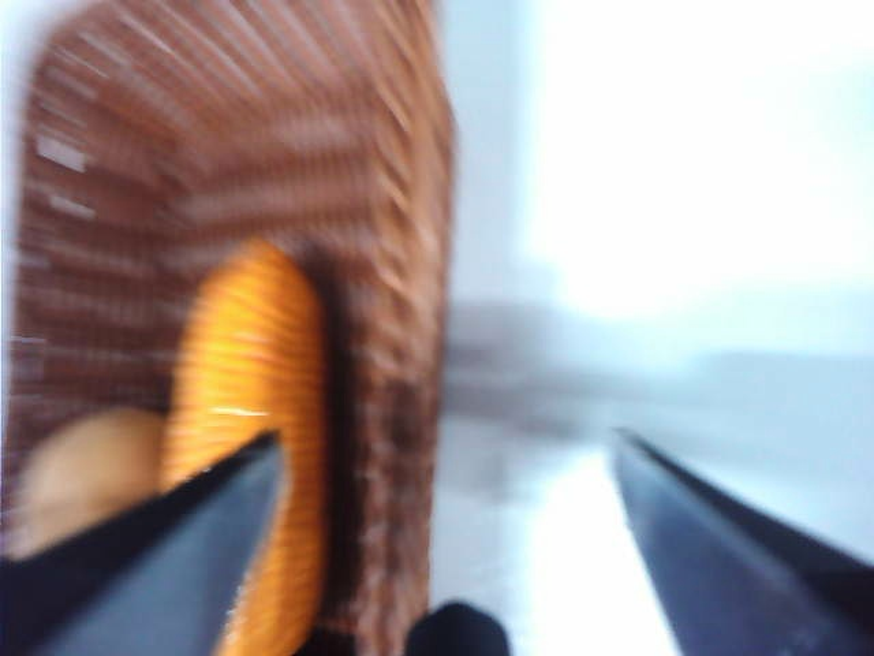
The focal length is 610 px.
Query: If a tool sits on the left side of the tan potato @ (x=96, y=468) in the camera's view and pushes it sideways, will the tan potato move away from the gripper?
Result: no
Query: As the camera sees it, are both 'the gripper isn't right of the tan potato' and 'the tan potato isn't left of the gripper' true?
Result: no
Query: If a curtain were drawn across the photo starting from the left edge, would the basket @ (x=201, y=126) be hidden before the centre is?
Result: yes
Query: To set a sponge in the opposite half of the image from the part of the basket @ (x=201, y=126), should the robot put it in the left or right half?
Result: right
